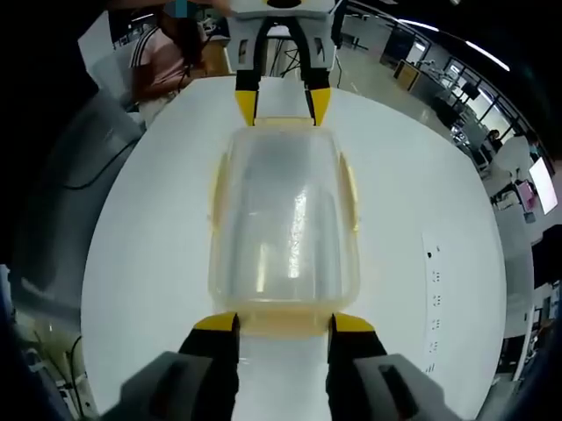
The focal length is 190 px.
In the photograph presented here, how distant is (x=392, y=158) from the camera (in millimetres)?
331

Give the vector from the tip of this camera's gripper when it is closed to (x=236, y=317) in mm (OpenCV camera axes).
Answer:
(-39, 1, -27)

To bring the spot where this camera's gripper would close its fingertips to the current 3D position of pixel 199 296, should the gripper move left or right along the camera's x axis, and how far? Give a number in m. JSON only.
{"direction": "left", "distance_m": 0.108}

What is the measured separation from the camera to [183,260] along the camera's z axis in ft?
0.675

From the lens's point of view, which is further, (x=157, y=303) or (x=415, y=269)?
(x=415, y=269)

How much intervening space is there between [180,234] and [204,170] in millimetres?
108

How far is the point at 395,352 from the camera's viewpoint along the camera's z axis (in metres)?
0.182

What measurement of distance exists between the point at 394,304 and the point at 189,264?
0.930 ft

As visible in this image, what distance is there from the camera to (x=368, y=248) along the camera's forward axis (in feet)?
0.788

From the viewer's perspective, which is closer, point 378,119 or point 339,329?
point 339,329

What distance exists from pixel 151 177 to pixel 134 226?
8.9 centimetres

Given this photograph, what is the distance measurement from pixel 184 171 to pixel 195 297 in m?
0.191

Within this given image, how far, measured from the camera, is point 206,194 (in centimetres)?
24.5

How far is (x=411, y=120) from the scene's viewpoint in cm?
45.2

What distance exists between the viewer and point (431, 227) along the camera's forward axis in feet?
0.898

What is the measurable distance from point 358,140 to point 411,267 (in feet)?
0.874

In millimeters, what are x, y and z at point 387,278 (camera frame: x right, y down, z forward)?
(151, 77, 226)

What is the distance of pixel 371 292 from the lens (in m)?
0.216

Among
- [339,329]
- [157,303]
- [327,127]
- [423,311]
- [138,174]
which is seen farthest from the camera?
[327,127]

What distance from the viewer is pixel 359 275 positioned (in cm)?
22.0

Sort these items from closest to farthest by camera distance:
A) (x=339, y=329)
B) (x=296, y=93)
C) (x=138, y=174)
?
(x=339, y=329) < (x=138, y=174) < (x=296, y=93)

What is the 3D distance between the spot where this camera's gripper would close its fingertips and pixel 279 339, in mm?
96

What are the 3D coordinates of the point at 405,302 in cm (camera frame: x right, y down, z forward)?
(18.4, 11.6, 21.3)

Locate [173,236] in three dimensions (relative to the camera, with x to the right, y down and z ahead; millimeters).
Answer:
(-144, 15, 216)

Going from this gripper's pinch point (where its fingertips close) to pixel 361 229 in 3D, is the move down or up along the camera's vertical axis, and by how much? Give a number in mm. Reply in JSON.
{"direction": "up", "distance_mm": 49}

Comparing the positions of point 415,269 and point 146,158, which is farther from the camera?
point 146,158

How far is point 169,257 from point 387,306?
30.0 cm
